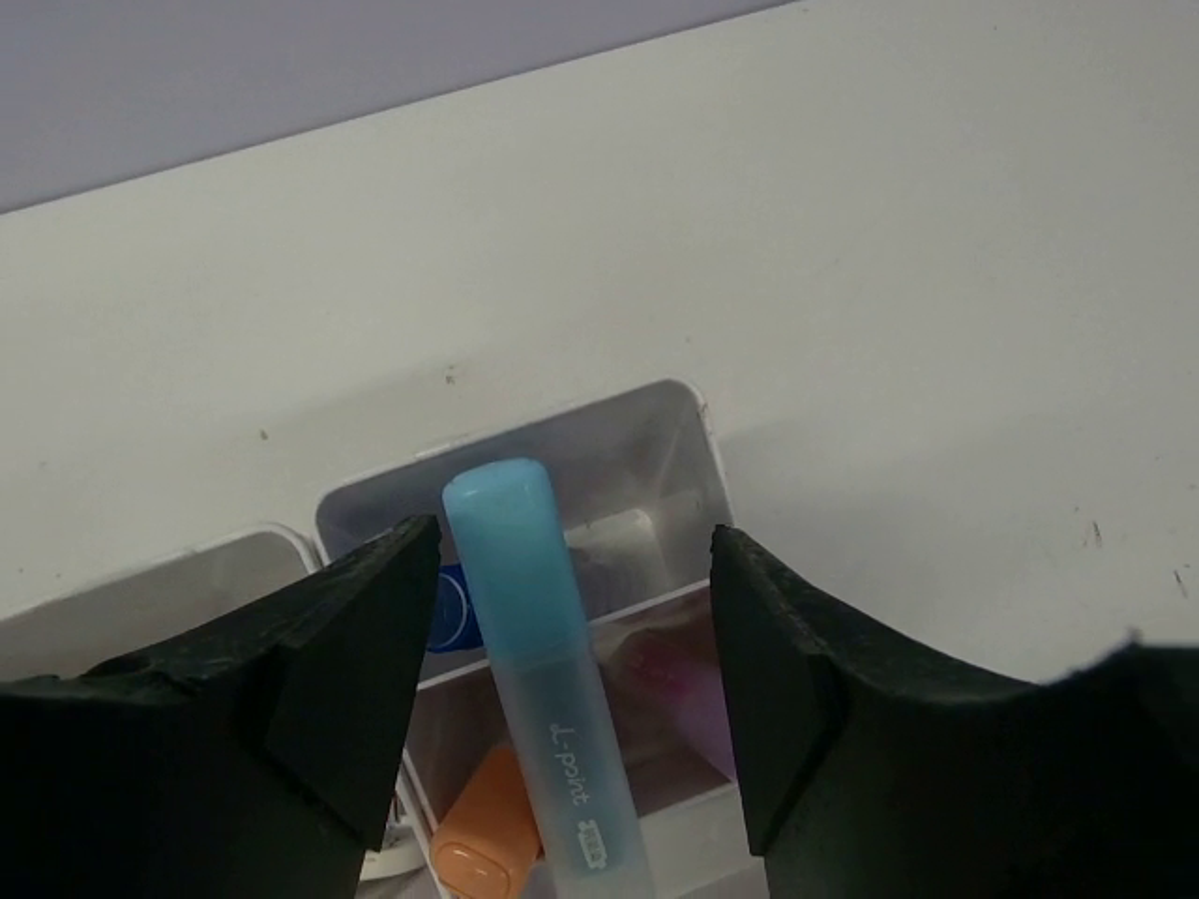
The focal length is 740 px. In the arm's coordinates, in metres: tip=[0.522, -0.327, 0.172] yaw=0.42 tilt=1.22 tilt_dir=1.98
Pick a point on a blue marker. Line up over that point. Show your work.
Blue marker: pixel (501, 510)
Spot straight below the gripper: (570, 553)
Error right in the picture: about -0.015 m
Error up in the picture: about 0.008 m
Picture right, in the arm's axes = (cos(yaw), sin(yaw)) = (cos(0.42), sin(0.42)) = (0.913, 0.408)
Picture up, in the arm's axes = (-sin(yaw), cos(yaw)) = (-0.408, 0.913)
Move = error right * picture right + error up * picture up = -0.015 * (0.913, 0.408) + 0.008 * (-0.408, 0.913) = (-0.017, 0.001) m
Goal = tip + move = (0.522, -0.327) + (-0.017, 0.001) = (0.505, -0.326) m
Distance to move = sqrt((-0.017)^2 + 0.001^2) = 0.017 m
Lined up already (within 0.02 m)? 0.017 < 0.02, so yes
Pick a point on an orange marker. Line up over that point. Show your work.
Orange marker: pixel (489, 841)
Spot straight below the gripper: (570, 553)
Error right in the picture: about -0.017 m
Error up in the picture: about -0.063 m
Picture right, in the arm's axes = (cos(yaw), sin(yaw)) = (cos(0.42), sin(0.42)) = (0.913, 0.408)
Picture up, in the arm's axes = (-sin(yaw), cos(yaw)) = (-0.408, 0.913)
Move = error right * picture right + error up * picture up = -0.017 * (0.913, 0.408) + (-0.063) * (-0.408, 0.913) = (0.010, -0.064) m
Goal = tip + move = (0.522, -0.327) + (0.010, -0.064) = (0.532, -0.391) m
Distance to move = sqrt(0.010^2 + (-0.064)^2) = 0.065 m
Lined up already (within 0.02 m)? 0.065 >= 0.02, so no
